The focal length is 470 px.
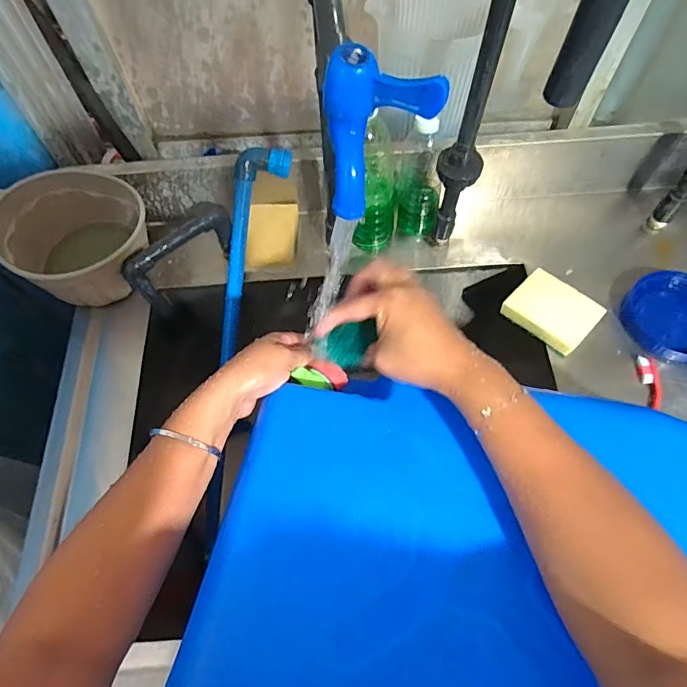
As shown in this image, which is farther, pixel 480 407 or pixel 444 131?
pixel 444 131

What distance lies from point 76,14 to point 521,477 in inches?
28.52

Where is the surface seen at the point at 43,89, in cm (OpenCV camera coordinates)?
(-40.6, -34.5, 64.0)

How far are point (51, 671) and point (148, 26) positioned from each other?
695 millimetres

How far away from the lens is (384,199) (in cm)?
61.2

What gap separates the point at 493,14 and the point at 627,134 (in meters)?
0.34

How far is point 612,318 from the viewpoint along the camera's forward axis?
612 mm

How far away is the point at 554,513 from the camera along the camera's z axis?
0.981ft

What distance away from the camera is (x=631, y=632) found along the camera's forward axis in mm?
255

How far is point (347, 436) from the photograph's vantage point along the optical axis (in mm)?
388

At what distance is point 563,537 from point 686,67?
0.71m

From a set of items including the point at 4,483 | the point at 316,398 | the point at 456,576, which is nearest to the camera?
the point at 456,576

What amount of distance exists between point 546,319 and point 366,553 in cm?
39.2

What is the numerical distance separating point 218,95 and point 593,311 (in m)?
0.61

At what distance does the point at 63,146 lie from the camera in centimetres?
67.3

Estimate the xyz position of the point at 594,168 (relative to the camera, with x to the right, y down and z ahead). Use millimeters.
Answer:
(360, -250, 675)

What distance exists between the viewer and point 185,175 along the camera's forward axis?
641 millimetres

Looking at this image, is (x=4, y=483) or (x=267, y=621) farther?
(x=4, y=483)

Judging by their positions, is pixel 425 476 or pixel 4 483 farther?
pixel 4 483

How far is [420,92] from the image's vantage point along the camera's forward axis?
0.24 meters

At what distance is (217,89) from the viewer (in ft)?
2.28

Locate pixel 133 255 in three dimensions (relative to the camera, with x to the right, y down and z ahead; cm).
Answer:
(-25.9, -10.8, 58.3)

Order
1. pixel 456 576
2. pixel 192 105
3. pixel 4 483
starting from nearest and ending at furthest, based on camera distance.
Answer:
pixel 456 576 < pixel 4 483 < pixel 192 105
